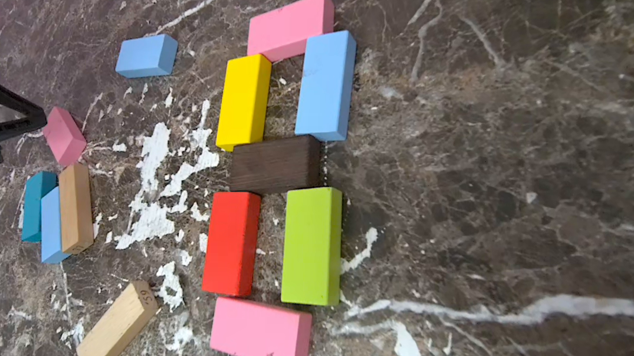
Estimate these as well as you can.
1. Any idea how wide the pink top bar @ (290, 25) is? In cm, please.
Around 3.4 cm.
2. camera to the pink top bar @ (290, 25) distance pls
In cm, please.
Around 26.4 cm.
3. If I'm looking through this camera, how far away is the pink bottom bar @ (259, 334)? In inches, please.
Around 8.9 in.
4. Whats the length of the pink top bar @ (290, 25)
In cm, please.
Around 6.4 cm.
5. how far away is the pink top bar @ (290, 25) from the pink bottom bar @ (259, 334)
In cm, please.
Around 18.3 cm.
